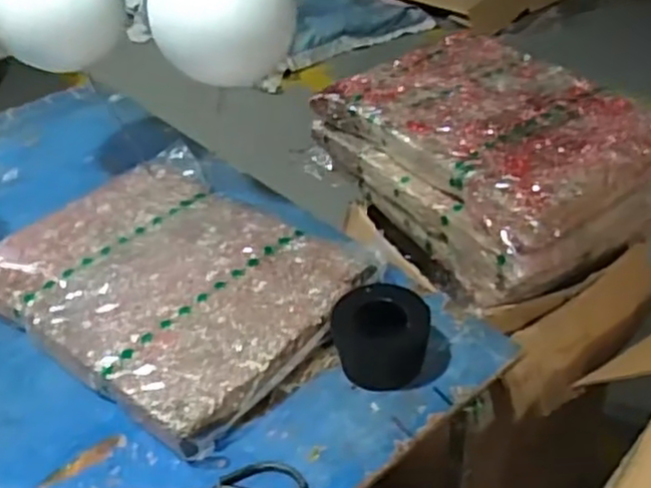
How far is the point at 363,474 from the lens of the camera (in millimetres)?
772

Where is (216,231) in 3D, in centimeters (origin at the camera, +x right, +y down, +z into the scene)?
(-16.2, -1.8, 107.3)

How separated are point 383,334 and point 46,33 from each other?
73.4cm

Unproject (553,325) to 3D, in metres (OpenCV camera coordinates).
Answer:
(0.339, 0.121, 1.061)

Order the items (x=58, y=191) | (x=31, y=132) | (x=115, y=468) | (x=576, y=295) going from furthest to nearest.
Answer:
(x=31, y=132) → (x=58, y=191) → (x=576, y=295) → (x=115, y=468)

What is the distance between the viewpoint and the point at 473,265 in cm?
103.4

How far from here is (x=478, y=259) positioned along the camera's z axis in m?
1.02

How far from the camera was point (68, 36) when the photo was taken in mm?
1174

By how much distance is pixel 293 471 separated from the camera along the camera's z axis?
78.0 centimetres

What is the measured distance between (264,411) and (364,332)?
15.1cm

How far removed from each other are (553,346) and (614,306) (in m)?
0.13

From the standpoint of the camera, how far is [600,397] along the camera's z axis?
1.37 meters

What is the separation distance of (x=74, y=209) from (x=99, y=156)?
0.29 metres

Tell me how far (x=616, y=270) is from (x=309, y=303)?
0.49 metres

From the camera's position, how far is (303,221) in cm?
116.4

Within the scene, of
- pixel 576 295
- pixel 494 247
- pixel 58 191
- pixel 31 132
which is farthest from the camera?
pixel 31 132

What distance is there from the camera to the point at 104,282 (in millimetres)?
994

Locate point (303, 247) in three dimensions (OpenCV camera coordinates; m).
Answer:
(-0.031, 0.004, 1.032)

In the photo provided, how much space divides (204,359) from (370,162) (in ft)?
1.59

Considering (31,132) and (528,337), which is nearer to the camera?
(528,337)

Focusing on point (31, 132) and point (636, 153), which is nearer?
point (636, 153)

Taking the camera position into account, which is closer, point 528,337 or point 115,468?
point 115,468

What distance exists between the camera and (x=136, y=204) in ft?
3.79
